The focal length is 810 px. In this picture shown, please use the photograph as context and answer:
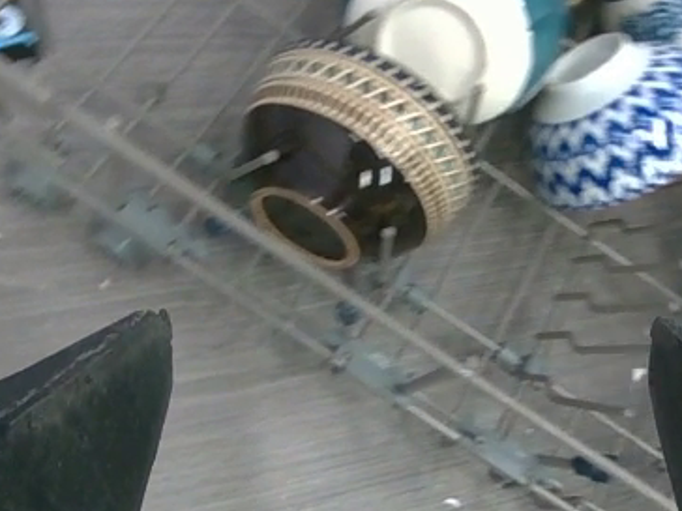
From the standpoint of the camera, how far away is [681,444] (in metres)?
0.126

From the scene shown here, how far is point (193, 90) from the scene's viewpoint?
1.491 ft

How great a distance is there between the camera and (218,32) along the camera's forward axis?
0.467 metres

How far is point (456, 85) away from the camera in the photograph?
37.7cm

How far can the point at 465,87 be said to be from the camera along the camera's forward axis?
14.84 inches

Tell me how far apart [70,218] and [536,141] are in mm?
243

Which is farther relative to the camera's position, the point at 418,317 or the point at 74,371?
the point at 418,317

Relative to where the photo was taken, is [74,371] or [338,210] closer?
[74,371]

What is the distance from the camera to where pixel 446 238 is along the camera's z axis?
18.47 inches

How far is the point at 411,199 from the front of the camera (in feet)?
1.090

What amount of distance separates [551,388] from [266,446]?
16.5 cm

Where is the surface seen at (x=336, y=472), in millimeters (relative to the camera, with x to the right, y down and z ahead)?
(-1, 111, 420)

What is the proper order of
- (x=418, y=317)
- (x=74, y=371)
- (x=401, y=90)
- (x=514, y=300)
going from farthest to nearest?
(x=514, y=300), (x=418, y=317), (x=401, y=90), (x=74, y=371)

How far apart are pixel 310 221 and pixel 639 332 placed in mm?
250

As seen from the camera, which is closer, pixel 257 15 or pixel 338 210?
pixel 338 210

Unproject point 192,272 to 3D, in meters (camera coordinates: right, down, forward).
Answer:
(-0.075, 0.008, 0.427)

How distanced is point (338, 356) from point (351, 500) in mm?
74

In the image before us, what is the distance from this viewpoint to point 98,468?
0.119 metres

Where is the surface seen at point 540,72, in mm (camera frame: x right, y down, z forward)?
(97, -89, 383)

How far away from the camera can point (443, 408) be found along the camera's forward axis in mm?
441

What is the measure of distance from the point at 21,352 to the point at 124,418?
29.4 centimetres

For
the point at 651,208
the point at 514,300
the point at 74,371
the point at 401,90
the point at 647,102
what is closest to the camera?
the point at 74,371

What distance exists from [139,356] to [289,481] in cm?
29.5
